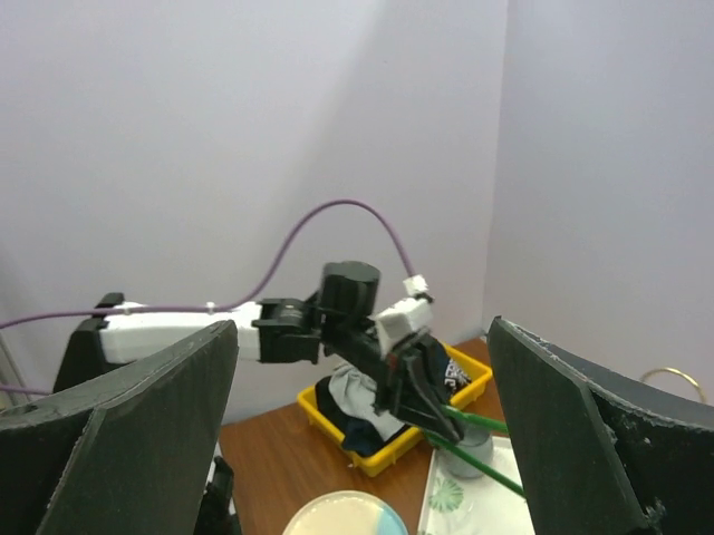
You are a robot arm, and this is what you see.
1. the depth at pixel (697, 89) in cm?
63.1 cm
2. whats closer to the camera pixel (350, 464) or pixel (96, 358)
pixel (96, 358)
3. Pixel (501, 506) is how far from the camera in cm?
74.3 cm
